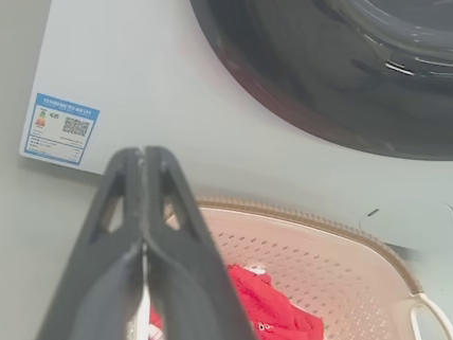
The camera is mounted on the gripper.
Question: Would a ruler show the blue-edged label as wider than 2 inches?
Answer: yes

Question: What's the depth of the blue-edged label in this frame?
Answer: 22.7 inches

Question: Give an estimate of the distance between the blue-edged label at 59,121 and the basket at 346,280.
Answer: 14.5 inches

